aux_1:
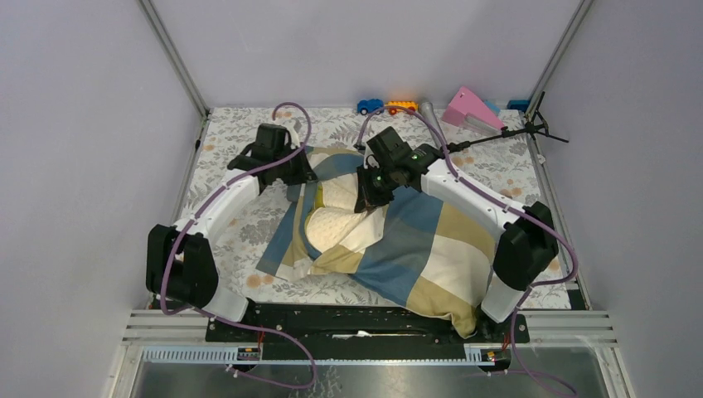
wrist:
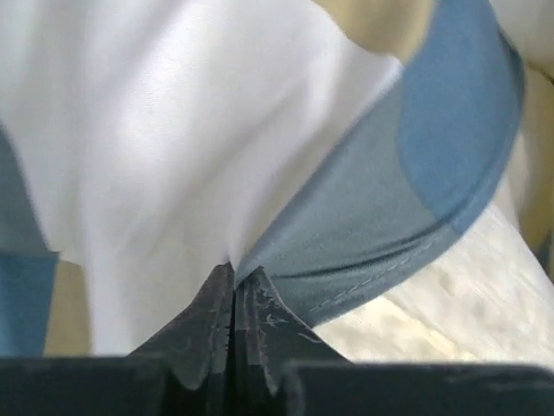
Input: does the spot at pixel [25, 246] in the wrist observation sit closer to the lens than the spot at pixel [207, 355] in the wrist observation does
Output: no
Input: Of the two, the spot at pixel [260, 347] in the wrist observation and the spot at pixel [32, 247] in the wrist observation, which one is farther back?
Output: the spot at pixel [32, 247] in the wrist observation
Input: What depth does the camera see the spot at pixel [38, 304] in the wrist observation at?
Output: 23.8 cm
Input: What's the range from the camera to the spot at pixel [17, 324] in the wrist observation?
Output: 23.7 cm
